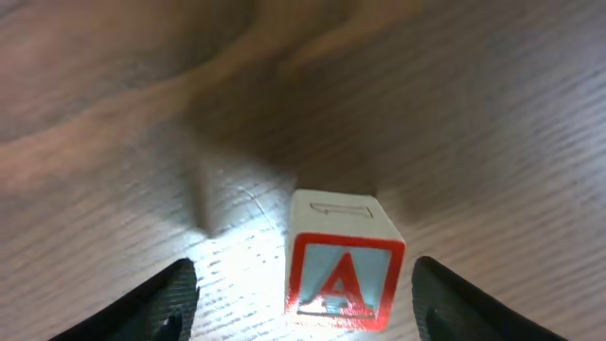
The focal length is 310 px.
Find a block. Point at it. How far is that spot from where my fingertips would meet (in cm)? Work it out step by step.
Where the fingertips would meet: at (299, 281), depth ≈ 9.5 cm
Block: at (346, 246), depth ≈ 7.9 cm
Ahead = object depth - fingertip depth = 7.9 - 9.5 = -1.6 cm
Right of the fingertips ≈ 1.2 cm
Down from the fingertips ≈ -1.5 cm
Total distance = √(ahead² + right² + down²) = √((-1.6)² + 1.2² + (-1.5)²) = 2.5 cm
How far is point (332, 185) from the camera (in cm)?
10.6
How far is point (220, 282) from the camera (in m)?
0.115
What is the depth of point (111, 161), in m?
0.101
